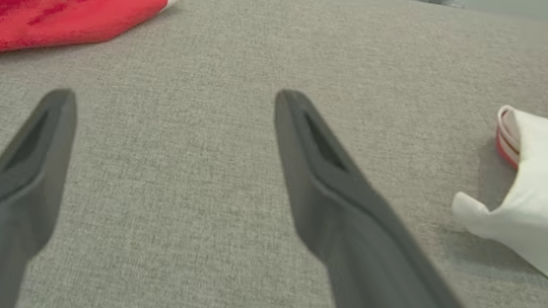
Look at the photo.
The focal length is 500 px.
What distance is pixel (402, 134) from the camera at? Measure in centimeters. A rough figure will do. The depth is 30 centimeters.
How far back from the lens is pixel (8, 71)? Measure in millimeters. Depth: 262 millimeters.
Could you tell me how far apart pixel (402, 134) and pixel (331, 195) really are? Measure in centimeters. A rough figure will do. Around 22 centimeters.
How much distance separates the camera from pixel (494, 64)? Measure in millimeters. 375 millimeters.
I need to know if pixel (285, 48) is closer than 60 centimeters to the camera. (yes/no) yes
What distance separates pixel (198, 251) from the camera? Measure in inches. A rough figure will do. 8 inches from the camera.
